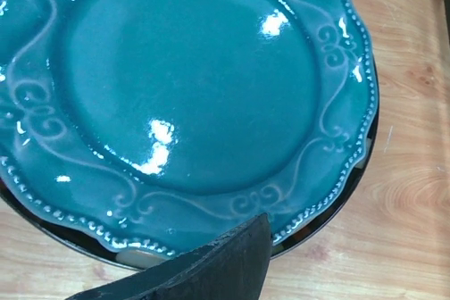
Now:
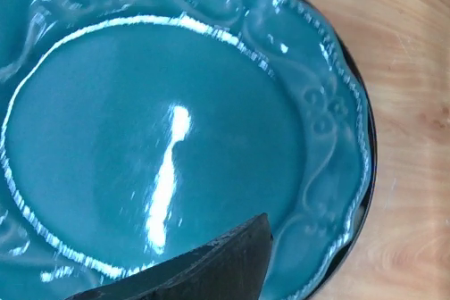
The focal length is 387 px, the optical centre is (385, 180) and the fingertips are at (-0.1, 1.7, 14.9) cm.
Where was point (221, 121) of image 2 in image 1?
[248, 49]
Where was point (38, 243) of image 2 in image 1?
[86, 145]
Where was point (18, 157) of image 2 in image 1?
[74, 65]
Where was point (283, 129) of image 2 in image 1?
[301, 62]
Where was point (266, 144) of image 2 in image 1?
[286, 73]
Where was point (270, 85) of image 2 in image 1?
[289, 21]
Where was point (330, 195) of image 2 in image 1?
[344, 119]
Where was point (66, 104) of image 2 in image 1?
[117, 23]
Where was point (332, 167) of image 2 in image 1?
[344, 95]
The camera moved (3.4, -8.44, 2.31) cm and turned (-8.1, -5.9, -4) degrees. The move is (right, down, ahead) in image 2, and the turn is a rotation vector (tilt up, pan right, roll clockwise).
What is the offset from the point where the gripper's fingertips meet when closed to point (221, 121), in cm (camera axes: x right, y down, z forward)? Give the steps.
Same point in image 1: (248, 49)
Lens distortion: small
Without the rotation = (248, 49) rotated by (8.1, 5.9, 4) degrees = (296, -19)
Shift in y = -19 − 121 = -140 px
Pixels from centre = -19 − 180 = -199 px
Depth = (focal length × move down − pixels from centre × move ahead) ÷ shift = (387 × (-8.44) − (-199) × 2.31) ÷ (-140) = (-3266.28 − (-459.69)) ÷ (-140) = -2806.59 ÷ (-140) = 20.0 cm
Right of the camera = (x − centre x) × depth ÷ focal length = (221 − 385) × 20.0 ÷ 387 = -8.5 cm
Down from the camera = (y − centre y) × depth ÷ focal length = (121 − 180) × 20.0 ÷ 387 = -3.0 cm
Offset = (right, down, depth) − fingertips = (-8.5, -3.0, 20.0) − (-0.1, 1.7, 14.9) = (-8.4, -4.7, 5.1) cm
Is that point where the fingertips would close? no
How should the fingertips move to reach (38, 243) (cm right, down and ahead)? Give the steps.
Same point in image 1: (86, 145)
Lens distortion: small
Without the rotation = (86, 145) rotated by (8.1, 5.9, 4) degrees = (143, 74)
Shift in y = 74 − 243 = -169 px
Pixels from centre = 74 − 180 = -106 px
Depth = (focal length × move down − pixels from centre × move ahead) ÷ shift = (387 × (-8.44) − (-106) × 2.31) ÷ (-169) = (-3266.28 − (-244.86)) ÷ (-169) = -3021.42 ÷ (-169) = 17.9 cm
Right of the camera ≈ -16.3 cm
Down from the camera ≈ 2.9 cm
Offset = (right, down, depth) − fingertips = (-16.3, 2.9, 17.9) − (-0.1, 1.7, 14.9) = (-16.2, 1.2, 3.0) cm
Is that point where the fingertips would close? no
